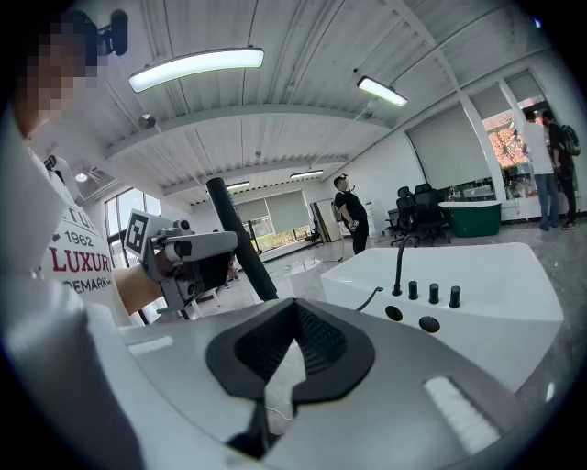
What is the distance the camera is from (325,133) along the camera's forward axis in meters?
2.577

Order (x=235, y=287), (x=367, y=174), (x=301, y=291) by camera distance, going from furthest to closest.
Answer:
(x=367, y=174), (x=235, y=287), (x=301, y=291)

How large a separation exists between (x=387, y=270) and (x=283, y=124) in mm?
2609

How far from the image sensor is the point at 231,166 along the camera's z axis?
2.825 metres

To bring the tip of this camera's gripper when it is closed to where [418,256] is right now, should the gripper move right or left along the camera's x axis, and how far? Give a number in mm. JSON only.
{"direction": "right", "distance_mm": 986}

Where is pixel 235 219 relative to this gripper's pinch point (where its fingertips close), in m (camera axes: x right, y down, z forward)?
(-0.077, -0.070, 0.069)

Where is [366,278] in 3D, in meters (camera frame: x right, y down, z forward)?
(0.672, 0.457, 1.247)

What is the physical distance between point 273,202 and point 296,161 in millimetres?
1639

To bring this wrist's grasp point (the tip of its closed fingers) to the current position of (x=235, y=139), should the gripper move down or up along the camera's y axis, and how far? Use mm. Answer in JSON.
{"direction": "up", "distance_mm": 1642}

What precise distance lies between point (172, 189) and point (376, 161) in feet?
16.998

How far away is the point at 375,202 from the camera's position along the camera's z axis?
3752 mm

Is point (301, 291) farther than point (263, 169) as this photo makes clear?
No

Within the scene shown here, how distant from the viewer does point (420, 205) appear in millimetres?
2029

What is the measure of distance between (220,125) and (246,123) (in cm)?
38.9

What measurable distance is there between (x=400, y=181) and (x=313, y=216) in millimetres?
3022

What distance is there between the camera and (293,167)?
138.35 inches

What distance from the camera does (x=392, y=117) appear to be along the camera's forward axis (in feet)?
7.135

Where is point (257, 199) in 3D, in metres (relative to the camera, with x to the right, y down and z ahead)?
(-1.380, -1.102, 4.521)

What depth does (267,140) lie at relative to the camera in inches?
92.53

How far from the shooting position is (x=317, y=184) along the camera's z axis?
5.029 meters

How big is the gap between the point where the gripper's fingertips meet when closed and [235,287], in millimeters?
3480

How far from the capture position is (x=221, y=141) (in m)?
1.913

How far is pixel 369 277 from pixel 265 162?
326.6cm

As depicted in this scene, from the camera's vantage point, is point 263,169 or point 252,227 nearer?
point 263,169

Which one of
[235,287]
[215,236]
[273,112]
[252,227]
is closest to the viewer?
[215,236]

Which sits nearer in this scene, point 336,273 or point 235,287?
point 336,273

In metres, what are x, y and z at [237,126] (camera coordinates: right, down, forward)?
(-0.931, -1.618, 1.715)
